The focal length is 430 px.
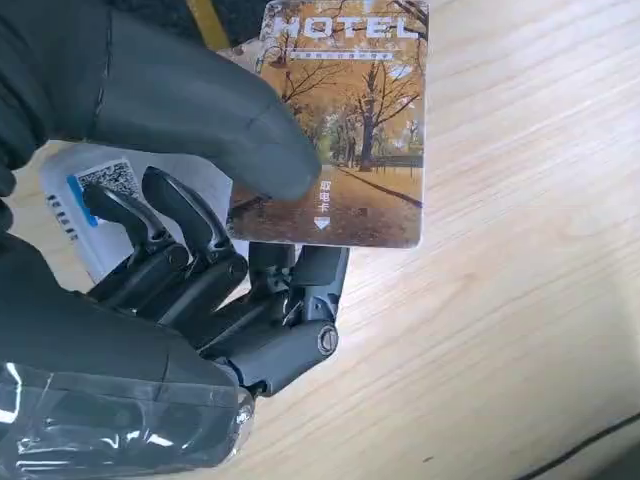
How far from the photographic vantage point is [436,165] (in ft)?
0.801

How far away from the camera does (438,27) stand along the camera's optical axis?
0.742 feet

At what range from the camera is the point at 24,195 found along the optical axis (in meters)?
0.174

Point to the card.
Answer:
[336, 131]

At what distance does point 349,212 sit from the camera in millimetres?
122

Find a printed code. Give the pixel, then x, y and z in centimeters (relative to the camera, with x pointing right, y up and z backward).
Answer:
(118, 176), at (-8.3, 2.6, -17.4)

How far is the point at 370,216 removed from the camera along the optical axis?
12.1 centimetres

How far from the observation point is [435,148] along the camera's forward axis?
0.241m

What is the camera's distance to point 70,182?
16.9 cm
